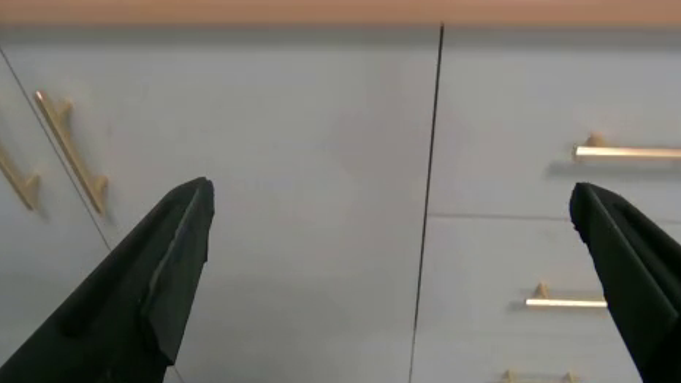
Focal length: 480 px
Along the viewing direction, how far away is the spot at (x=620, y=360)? The z-distance from the camera to the spot at (x=620, y=360) is 65.4cm.
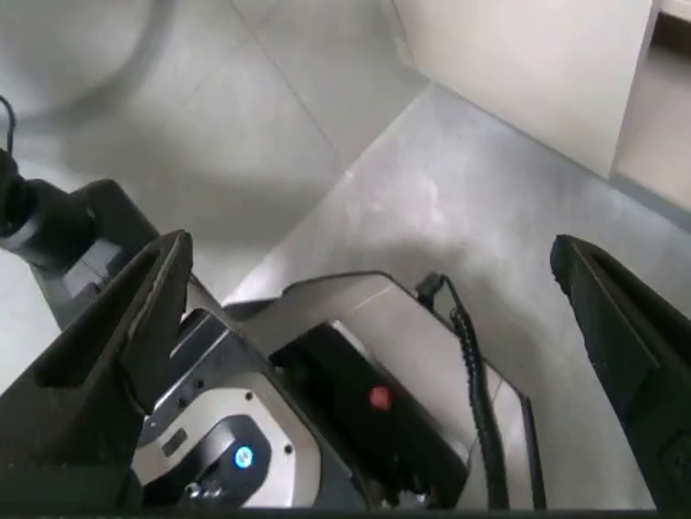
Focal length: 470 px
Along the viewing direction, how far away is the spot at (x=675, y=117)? The z-distance from the camera to the spot at (x=675, y=117) is 64.3cm.
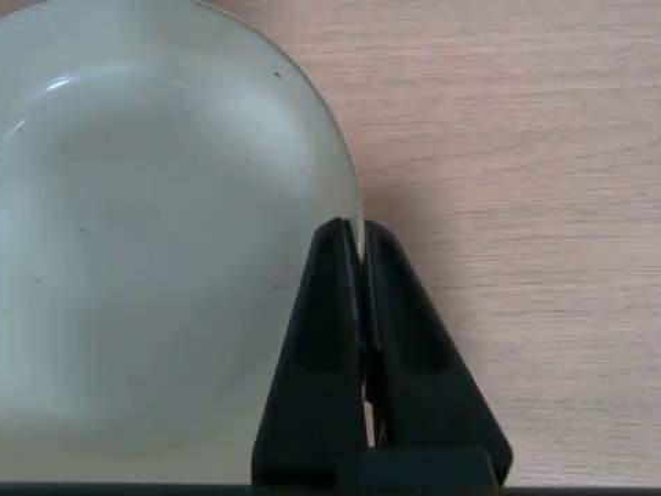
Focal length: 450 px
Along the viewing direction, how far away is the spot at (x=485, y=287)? The z-distance from the camera to the spot at (x=485, y=287) is 13.0cm.
